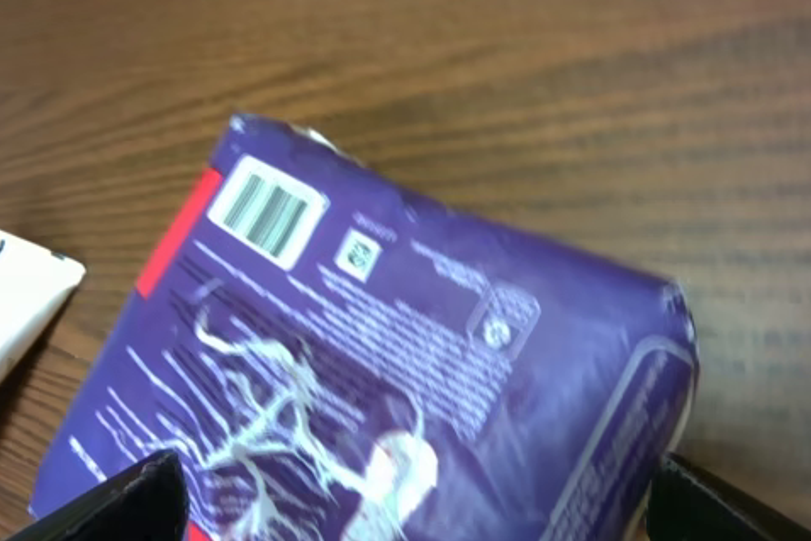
[request] I need to center on the barcode located at x=267, y=209. Shift left or right?
[reply] Left, as far as I can tell.
[request] How far should the end effector advance along its axis to be level with the purple pack?
[reply] 16 mm forward.
[request] How much up-down offset separates the barcode located at x=267, y=209 from the TCP's approach line in the tool frame?
[reply] 32 mm up relative to the gripper axis.
[request] How far ahead, along the approach direction, is the barcode located at x=267, y=209 from the gripper fingers?
[reply] Looks like 55 mm.
[request] What is the vertical displacement of the purple pack from the gripper axis in the gripper frame?
[reply] Moving 11 mm up aligns it.
